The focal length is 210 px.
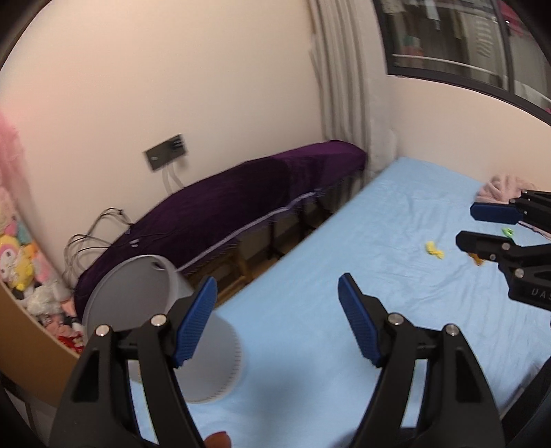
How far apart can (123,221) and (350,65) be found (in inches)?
51.99

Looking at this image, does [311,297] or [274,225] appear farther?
[274,225]

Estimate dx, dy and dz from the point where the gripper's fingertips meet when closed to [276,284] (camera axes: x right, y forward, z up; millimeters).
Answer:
(-1, 449, -135)

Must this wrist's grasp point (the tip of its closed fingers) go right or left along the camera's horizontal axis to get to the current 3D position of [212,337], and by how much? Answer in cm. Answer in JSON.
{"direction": "left", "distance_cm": 11.0}

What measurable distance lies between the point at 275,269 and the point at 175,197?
18.99 inches

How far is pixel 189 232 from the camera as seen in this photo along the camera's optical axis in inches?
25.47

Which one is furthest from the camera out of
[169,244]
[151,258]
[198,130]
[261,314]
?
[198,130]

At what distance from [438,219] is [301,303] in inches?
23.26

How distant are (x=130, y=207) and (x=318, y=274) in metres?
0.745

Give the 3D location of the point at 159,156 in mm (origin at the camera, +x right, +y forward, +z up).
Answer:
(-464, 717, 267)

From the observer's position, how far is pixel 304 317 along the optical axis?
48.1cm

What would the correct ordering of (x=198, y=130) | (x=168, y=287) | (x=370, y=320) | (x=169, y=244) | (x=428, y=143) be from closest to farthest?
(x=370, y=320) < (x=168, y=287) < (x=169, y=244) < (x=198, y=130) < (x=428, y=143)

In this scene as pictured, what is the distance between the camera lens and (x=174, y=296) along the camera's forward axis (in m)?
0.253

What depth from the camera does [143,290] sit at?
37.2 cm

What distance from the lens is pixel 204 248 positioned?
0.677 m

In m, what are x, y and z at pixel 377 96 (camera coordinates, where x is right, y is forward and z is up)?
(0.527, 0.873, 0.673)

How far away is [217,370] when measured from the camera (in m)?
0.305

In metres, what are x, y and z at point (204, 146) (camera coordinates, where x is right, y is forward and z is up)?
(-0.312, 0.832, 0.335)

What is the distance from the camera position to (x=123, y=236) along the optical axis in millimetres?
670

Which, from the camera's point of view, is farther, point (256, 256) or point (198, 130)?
point (256, 256)

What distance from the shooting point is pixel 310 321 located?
0.469 metres

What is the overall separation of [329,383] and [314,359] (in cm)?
6.8

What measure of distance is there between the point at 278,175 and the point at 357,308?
752 millimetres

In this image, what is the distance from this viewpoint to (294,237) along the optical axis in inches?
54.19

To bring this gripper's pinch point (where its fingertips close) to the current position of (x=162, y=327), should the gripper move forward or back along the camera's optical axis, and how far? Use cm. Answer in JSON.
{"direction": "back", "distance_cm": 6.3}

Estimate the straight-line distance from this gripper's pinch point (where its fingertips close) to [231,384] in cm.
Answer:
37.1
